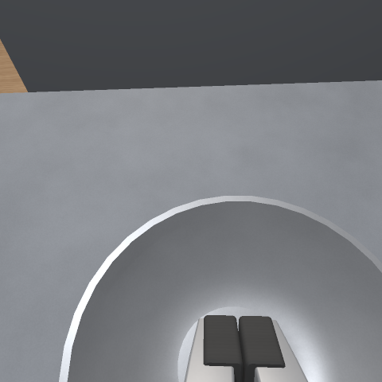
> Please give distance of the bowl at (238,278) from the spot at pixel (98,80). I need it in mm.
583mm
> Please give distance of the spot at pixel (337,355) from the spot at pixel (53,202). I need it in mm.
172mm
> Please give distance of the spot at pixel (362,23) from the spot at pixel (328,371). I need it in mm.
615mm
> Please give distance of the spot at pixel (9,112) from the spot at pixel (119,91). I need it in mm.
77mm
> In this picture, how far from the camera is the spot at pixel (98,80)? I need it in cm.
66.8cm
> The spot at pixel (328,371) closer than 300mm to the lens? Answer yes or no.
yes
